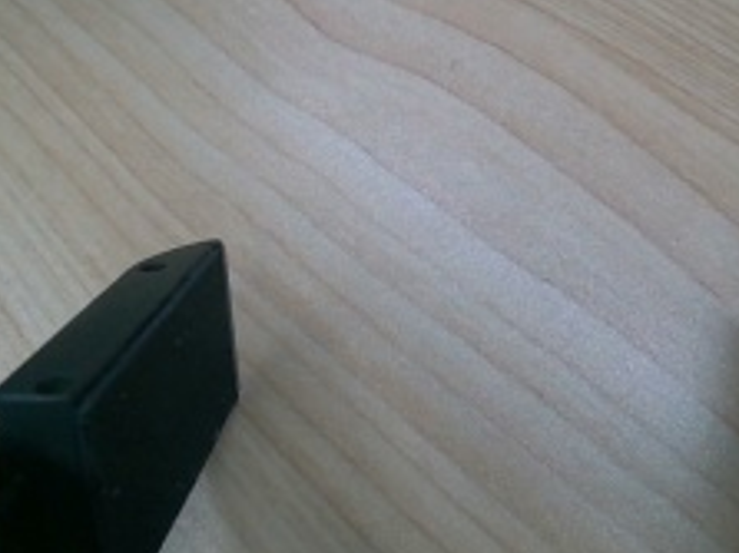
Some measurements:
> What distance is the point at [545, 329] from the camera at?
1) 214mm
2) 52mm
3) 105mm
3) 105mm
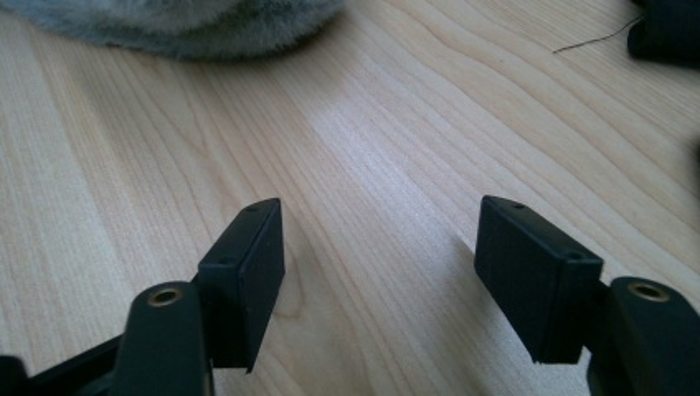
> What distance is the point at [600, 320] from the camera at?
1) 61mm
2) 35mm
1) 61mm
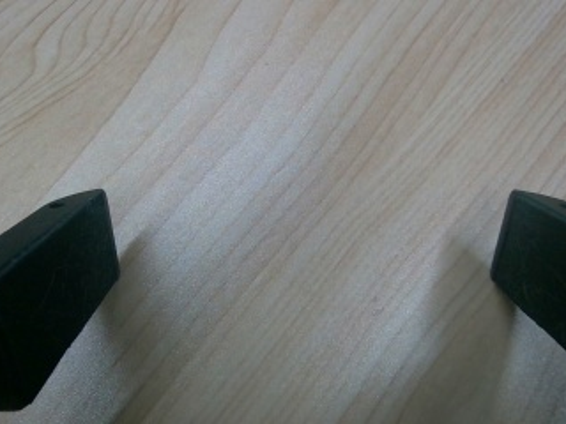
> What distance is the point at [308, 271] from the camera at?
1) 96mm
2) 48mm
1) 96mm
